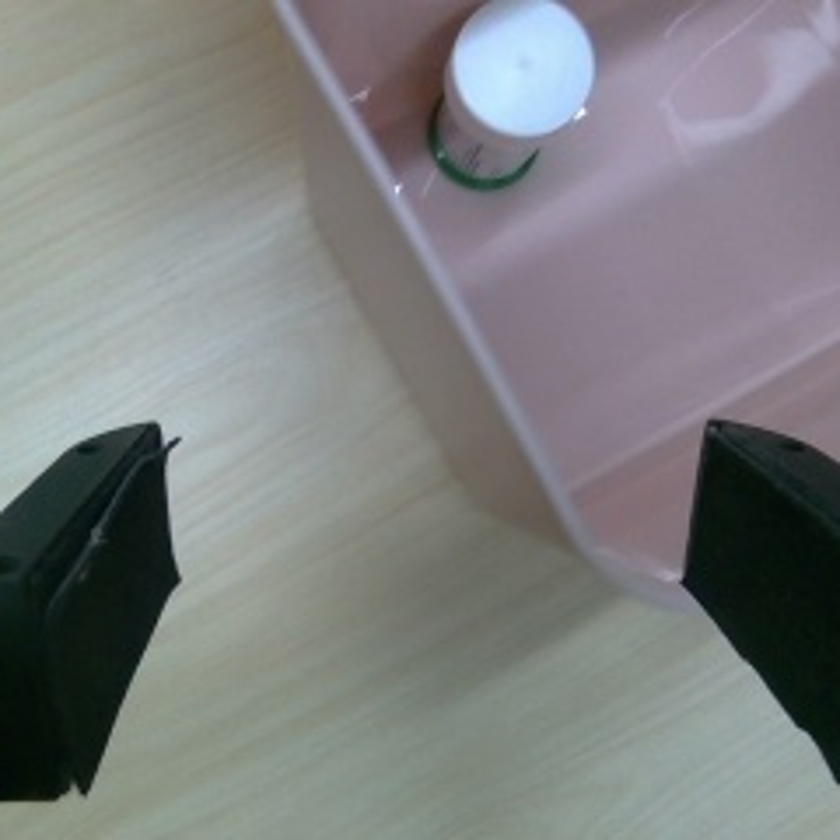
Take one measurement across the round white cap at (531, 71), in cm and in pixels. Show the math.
Actual size ≈ 4.0 cm
Endpoints: (449, 71), (593, 71)
Size in the image = 593 - 449 = 144 px
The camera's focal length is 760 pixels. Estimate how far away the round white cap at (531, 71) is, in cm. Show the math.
Distance from the camera = focal length × actual size / size in the image = 760 × 4.0 / 144 = 21.1 cm
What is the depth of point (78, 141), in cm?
25.9
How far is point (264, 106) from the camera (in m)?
0.262
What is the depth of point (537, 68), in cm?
21.1
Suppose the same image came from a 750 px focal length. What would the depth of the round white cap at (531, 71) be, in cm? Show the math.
Distance from the camera = focal length × actual size / size in the image = 750 × 4.0 / 144 = 20.8 cm
